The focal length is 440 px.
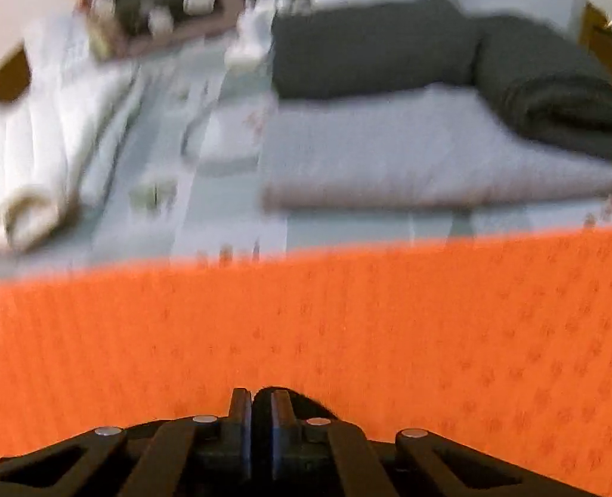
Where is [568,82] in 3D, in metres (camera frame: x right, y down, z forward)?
(0.218, -0.141, 0.303)

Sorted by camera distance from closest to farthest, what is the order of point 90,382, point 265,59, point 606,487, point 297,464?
point 297,464, point 606,487, point 90,382, point 265,59

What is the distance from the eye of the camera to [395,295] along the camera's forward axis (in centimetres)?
29.7

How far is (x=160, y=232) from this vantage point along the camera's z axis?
1.284ft

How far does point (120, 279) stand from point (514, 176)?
335mm

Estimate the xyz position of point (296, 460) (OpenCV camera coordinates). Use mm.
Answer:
(-1, 46, 88)

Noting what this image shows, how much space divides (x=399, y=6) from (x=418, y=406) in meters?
0.381

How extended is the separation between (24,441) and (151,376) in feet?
0.409

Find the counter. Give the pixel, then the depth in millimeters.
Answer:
[175, 225], 394 millimeters

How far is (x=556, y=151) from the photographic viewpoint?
1.014 feet

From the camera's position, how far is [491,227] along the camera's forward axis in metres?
0.319

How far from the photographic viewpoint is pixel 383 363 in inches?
10.48

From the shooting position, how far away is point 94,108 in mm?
472

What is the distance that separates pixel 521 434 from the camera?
0.218 metres

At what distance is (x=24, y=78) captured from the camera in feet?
2.407

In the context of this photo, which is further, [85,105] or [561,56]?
[85,105]

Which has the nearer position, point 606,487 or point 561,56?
point 606,487

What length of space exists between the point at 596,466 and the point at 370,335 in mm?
169
